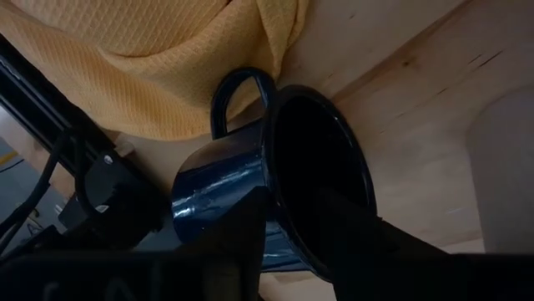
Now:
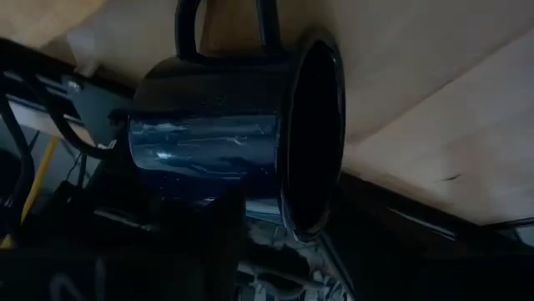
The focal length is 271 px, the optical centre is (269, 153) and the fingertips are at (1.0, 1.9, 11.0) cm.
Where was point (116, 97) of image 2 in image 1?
[130, 175]
